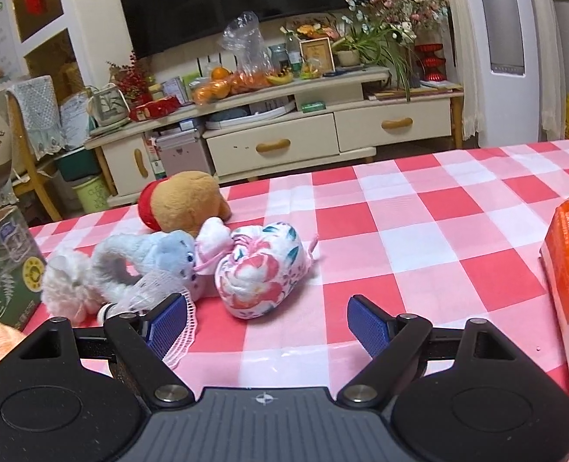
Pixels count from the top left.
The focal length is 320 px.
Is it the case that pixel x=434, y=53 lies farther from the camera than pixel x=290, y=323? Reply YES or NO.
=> YES
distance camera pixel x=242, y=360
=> about 19.0 cm
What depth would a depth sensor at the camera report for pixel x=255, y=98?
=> about 115.7 cm
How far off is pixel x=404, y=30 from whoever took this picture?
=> about 106.1 cm
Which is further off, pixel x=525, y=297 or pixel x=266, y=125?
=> pixel x=266, y=125
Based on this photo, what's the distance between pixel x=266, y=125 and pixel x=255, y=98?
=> about 11.3 cm
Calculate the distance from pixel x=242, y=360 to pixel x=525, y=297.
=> about 19.6 cm
